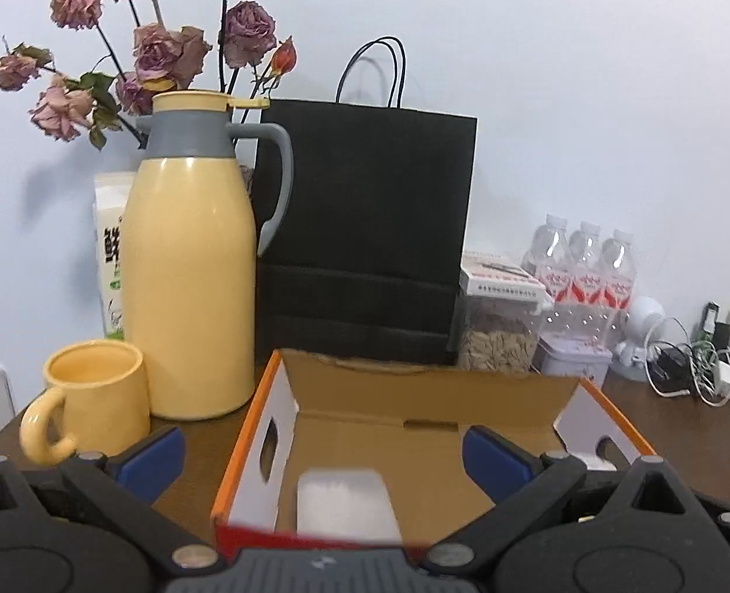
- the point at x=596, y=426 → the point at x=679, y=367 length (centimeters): 38.4
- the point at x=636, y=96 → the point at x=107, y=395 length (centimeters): 81.3
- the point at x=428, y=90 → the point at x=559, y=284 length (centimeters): 32.9
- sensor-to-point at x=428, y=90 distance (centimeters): 56.0
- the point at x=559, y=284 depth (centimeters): 58.9
